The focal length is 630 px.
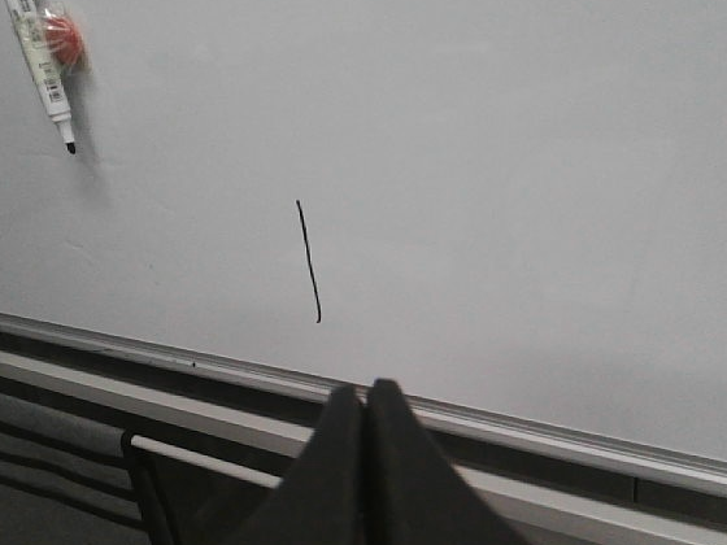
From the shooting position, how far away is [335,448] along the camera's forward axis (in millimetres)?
89

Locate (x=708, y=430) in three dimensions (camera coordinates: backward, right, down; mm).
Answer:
(-312, 168, 77)

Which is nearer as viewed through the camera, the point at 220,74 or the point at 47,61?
the point at 220,74

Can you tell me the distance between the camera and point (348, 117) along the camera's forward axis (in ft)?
1.084

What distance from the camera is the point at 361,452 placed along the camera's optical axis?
9.0cm

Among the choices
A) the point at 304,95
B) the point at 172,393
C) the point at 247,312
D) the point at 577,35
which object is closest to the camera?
the point at 577,35

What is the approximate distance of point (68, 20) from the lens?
38.9 centimetres

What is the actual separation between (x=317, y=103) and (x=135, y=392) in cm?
31.9

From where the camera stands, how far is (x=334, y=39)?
316mm

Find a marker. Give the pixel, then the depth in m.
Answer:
[38,51], 0.382 m

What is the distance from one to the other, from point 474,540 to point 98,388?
54.2 centimetres

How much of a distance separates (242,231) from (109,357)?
0.743 feet

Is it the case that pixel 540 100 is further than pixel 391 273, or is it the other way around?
pixel 391 273

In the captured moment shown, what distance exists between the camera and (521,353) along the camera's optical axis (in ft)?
1.124

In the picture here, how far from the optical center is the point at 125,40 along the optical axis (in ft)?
1.244

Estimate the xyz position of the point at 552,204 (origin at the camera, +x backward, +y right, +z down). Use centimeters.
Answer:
(-30.1, 9.0, -3.2)

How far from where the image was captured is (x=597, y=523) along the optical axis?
1.180ft

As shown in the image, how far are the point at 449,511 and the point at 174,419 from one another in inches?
18.96
